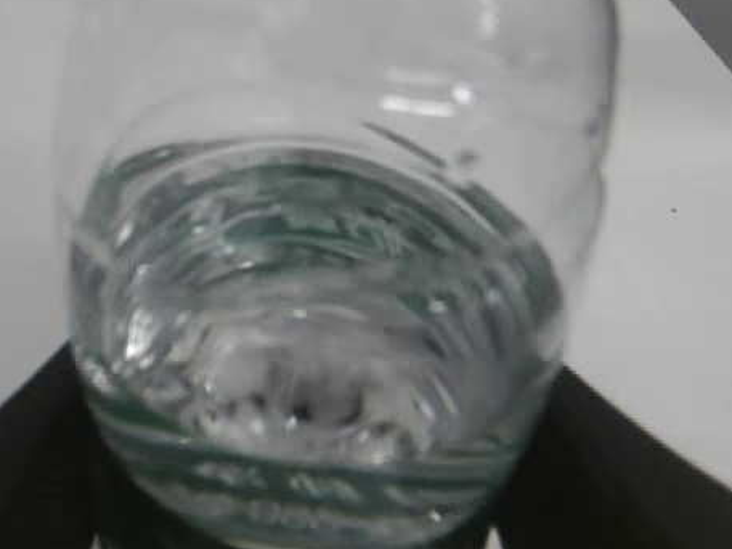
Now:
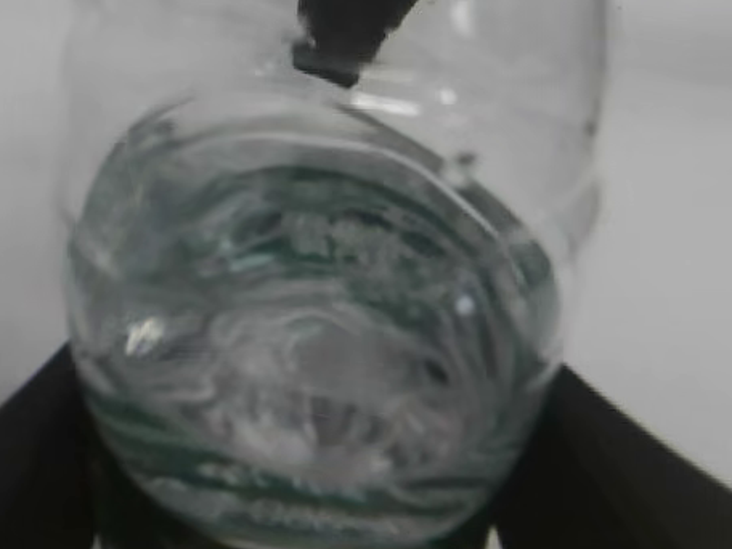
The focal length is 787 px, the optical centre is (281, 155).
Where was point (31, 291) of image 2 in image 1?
out of view
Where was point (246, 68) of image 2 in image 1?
[14, 53]
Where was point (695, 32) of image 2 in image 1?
[452, 25]
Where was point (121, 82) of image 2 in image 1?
out of view
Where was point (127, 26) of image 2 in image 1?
out of view
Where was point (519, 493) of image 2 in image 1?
on the gripper
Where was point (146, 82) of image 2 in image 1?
out of view
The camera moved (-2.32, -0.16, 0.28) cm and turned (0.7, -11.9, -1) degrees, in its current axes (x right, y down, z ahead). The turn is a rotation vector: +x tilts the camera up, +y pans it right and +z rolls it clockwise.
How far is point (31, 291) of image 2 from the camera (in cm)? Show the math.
Same point in image 1: out of view, so can't triangulate
Depth ≈ 22.2 cm
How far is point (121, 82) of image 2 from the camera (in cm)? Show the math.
Same point in image 1: out of view, so can't triangulate
Depth ≈ 31.4 cm
